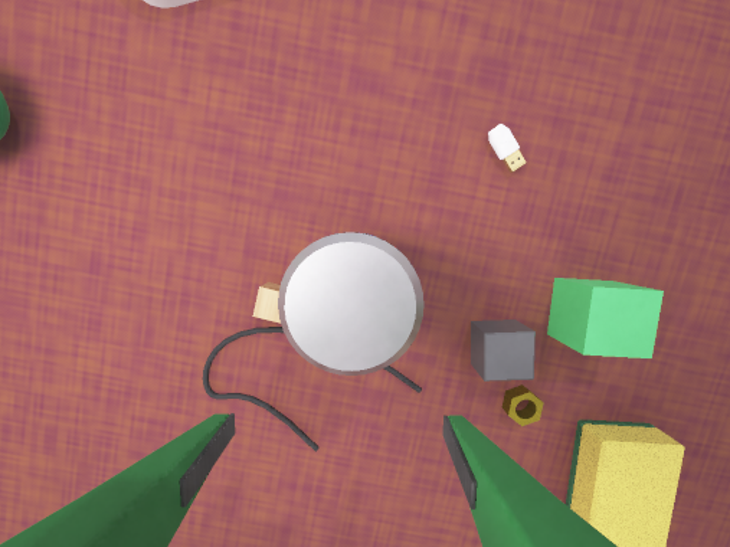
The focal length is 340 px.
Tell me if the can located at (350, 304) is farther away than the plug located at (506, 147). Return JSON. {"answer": false}
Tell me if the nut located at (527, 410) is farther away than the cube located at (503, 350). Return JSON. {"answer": true}
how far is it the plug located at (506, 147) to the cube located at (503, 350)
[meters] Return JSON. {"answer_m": 0.147}
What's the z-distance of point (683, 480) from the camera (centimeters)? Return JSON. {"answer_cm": 28.6}
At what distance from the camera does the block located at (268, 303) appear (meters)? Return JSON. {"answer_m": 0.249}
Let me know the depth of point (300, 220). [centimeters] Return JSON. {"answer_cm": 26.5}
